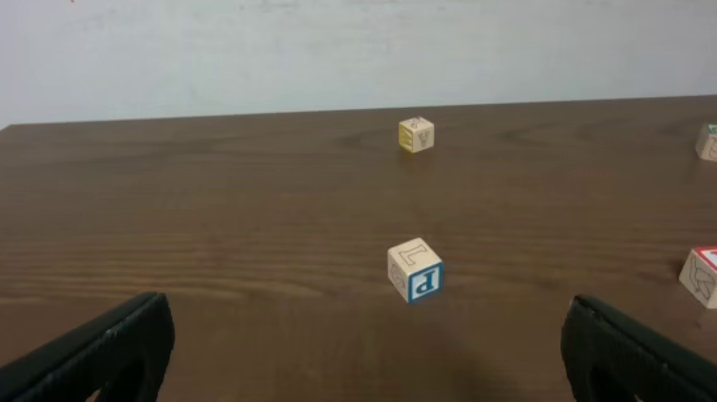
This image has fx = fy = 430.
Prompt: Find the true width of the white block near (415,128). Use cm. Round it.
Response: A grasp on the white block near (415,128) requires a jaw opening of about 4 cm.

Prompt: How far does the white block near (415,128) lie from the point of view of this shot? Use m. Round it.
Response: Looking through the camera, the white block near (415,128) is about 0.49 m away.

